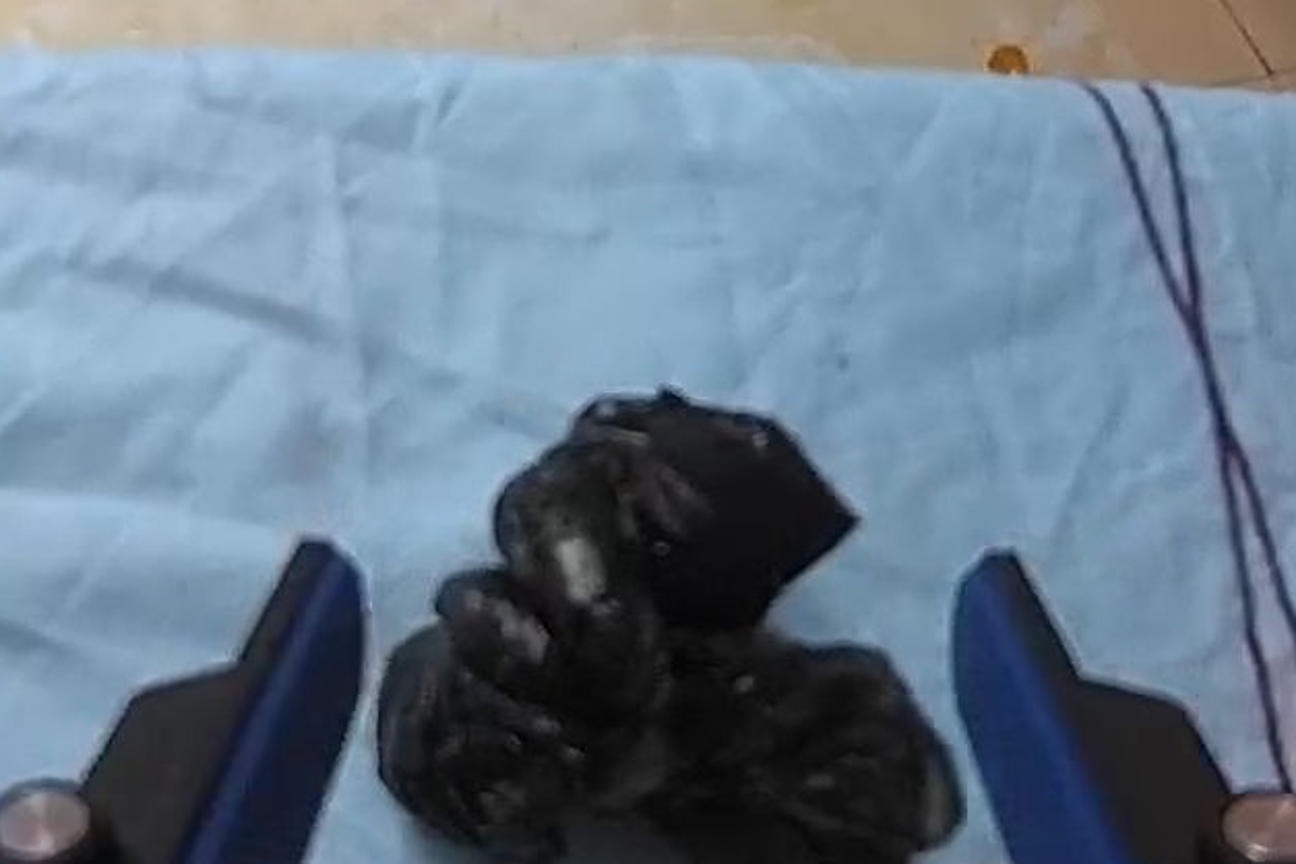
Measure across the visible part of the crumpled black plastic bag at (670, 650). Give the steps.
Physical size ≈ 5.8 cm
Edge pixels: (438, 588), (929, 720)
Size in the image = √((929 - 438)² + (720 - 588)²) = 508 px
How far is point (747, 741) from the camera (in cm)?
12.9
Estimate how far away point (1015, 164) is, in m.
0.212
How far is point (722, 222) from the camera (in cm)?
19.5
